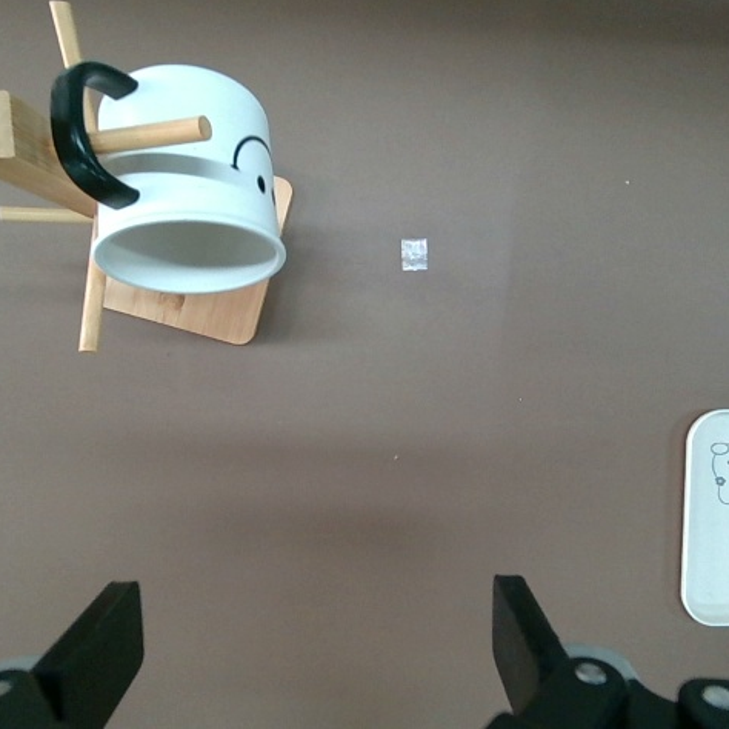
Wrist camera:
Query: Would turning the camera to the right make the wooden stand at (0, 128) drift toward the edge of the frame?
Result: yes
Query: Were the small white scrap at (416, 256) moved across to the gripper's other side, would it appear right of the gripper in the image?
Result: no
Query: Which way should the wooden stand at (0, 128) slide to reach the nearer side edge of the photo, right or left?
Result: left
